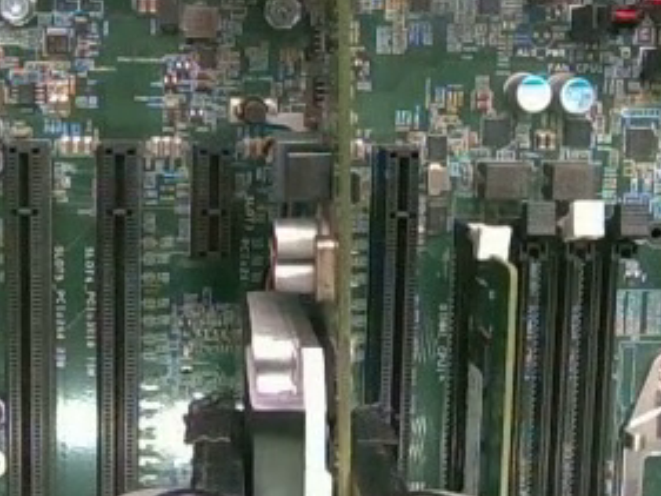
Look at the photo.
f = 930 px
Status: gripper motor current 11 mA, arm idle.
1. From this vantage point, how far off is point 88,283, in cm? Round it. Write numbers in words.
Twenty-one centimetres
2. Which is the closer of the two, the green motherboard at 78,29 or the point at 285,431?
The point at 285,431
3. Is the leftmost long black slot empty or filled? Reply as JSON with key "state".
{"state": "empty"}
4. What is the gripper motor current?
The gripper motor current is 11 mA.
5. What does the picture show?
A close view of a green circuit board with long black slots, small electronic components and a card standing upright in the middle.
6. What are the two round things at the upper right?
They are two capacitors with shiny round tops.
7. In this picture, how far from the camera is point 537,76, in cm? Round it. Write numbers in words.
Twenty-one centimetres
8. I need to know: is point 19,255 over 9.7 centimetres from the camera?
Yes
